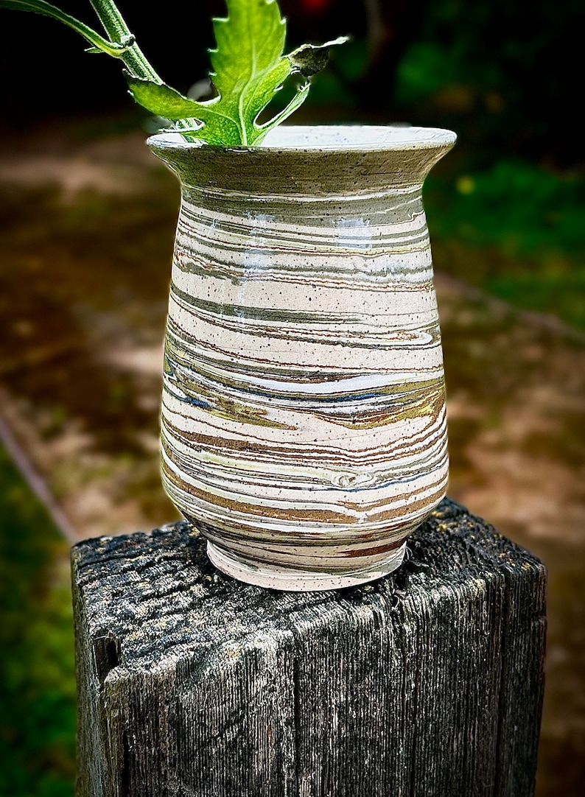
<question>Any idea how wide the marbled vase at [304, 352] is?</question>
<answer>9.0 cm</answer>
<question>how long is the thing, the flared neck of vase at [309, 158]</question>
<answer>9.1 cm</answer>
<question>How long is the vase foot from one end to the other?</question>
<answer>6.6 cm</answer>
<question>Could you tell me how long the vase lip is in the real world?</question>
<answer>11.0 cm</answer>
